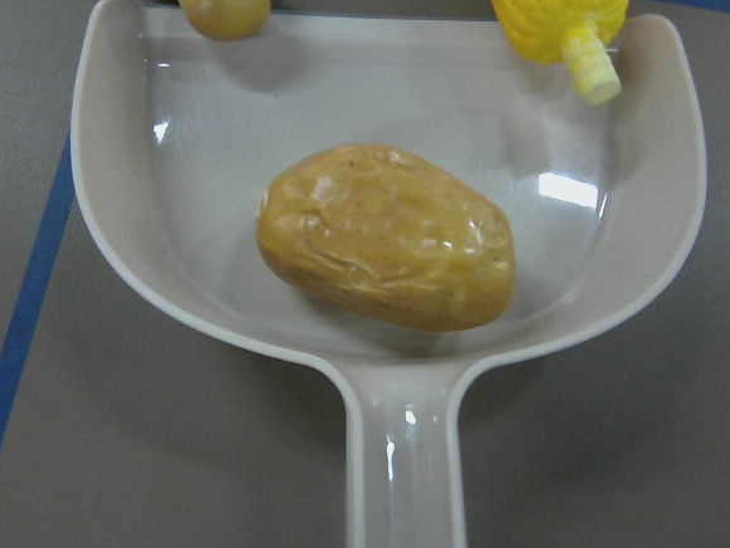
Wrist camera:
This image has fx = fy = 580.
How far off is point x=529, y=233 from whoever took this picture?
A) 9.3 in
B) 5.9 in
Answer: A)
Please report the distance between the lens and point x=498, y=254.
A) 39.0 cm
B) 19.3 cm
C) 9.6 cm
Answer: B)
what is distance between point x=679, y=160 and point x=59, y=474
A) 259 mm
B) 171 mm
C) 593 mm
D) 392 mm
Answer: A)
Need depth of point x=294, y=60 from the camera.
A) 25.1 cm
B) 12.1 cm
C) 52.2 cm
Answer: A)
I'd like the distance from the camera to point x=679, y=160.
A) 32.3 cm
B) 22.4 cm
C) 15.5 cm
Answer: B)
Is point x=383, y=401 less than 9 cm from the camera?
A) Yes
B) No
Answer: B)
